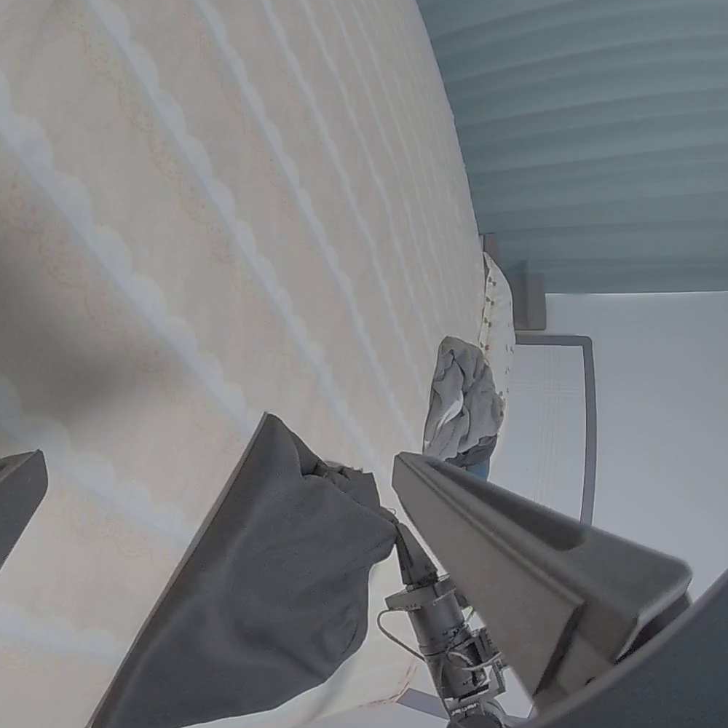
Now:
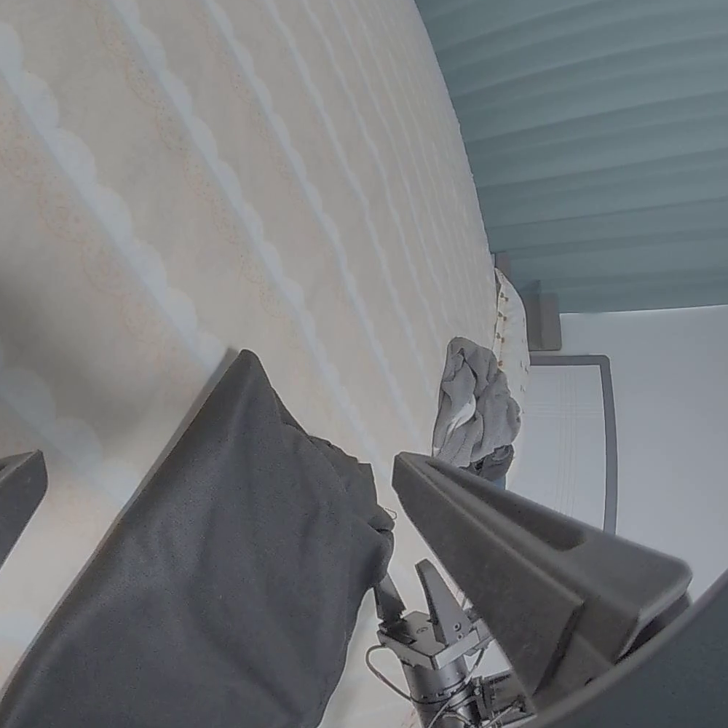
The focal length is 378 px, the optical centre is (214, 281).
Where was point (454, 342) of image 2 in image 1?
[445, 343]
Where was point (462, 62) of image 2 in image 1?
[457, 49]
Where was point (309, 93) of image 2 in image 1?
[328, 153]
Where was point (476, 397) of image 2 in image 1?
[464, 393]
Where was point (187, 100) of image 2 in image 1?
[231, 205]
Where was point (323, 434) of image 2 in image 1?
[334, 457]
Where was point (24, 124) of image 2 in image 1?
[106, 281]
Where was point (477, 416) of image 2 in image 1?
[464, 411]
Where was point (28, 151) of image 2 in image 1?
[113, 305]
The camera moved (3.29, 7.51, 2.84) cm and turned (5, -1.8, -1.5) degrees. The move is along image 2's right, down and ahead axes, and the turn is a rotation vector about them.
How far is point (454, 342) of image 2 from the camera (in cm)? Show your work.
In image 1: (445, 343)
Lens distortion: too large to triangulate
Depth by eye ≈ 56.8 cm
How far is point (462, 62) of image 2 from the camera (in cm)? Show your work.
In image 1: (457, 49)
Lens distortion: too large to triangulate
Depth by eye ≈ 107.6 cm
